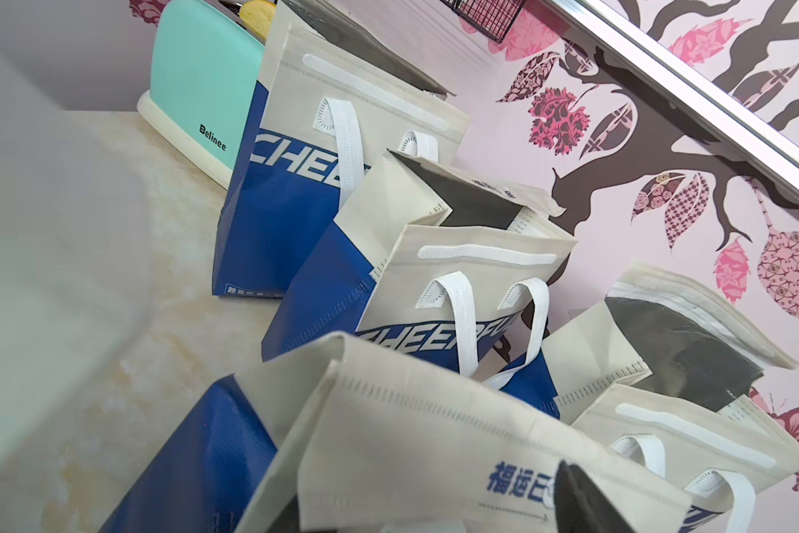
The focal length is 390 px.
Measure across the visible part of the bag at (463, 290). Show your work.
Physical span ~ 19.5 cm
Opposite edges: (314, 250), (546, 313)
Span in pixels = sqrt((546 - 314)**2 + (313 - 250)**2) = 240 px
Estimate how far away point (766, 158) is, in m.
0.407
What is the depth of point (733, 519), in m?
0.289
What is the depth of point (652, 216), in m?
0.512
